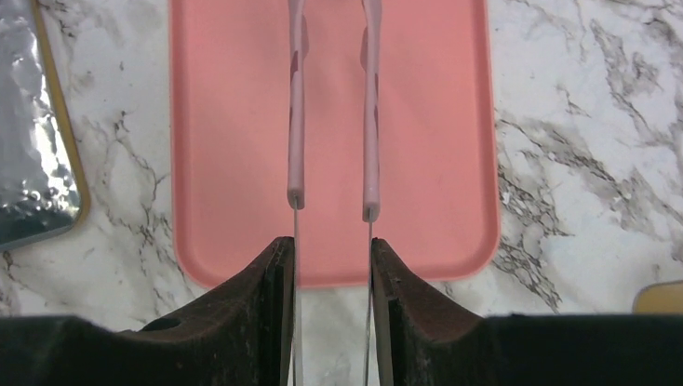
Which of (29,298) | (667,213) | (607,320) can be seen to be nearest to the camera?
(607,320)

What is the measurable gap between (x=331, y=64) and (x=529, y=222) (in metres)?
0.18

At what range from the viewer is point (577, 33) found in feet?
0.99

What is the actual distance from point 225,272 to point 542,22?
0.29 m

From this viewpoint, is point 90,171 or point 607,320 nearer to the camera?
point 607,320

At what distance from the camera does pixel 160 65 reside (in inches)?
11.19

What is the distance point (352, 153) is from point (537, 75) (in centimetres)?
15.2

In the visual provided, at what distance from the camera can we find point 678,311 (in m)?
0.26

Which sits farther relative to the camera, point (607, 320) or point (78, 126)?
point (78, 126)

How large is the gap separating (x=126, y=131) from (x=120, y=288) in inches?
4.25

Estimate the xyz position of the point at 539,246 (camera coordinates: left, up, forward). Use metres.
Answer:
(-0.145, -0.040, 0.292)

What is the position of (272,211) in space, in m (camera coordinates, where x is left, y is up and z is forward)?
(0.048, -0.013, 0.281)

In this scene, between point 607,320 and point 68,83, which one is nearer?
point 607,320

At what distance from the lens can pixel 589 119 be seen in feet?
0.98

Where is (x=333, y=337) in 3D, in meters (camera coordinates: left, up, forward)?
(0.005, -0.100, 0.281)

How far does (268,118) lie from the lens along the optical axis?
0.931 feet

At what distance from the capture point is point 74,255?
0.28 meters

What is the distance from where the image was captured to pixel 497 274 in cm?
28.9

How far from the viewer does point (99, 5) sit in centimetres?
28.4

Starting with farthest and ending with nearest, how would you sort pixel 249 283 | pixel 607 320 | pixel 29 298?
pixel 29 298, pixel 249 283, pixel 607 320

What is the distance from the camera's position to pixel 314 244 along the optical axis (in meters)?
0.28

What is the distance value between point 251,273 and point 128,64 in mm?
244

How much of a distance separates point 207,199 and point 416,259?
15.1 cm
